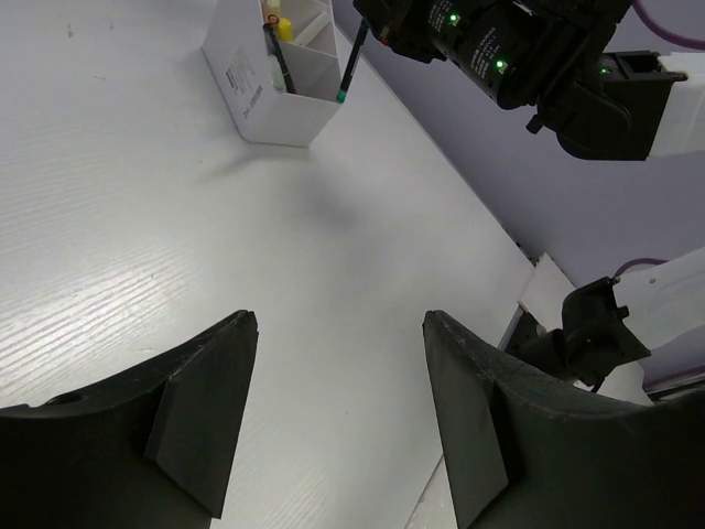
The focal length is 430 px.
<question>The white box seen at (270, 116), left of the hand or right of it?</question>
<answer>For alignment with the white box seen at (270, 116), the direction of travel is left.</answer>
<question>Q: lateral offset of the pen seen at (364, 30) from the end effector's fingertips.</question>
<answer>Measured left/right from the fingertips, the pen seen at (364, 30) sits 0.6 inches to the right.</answer>
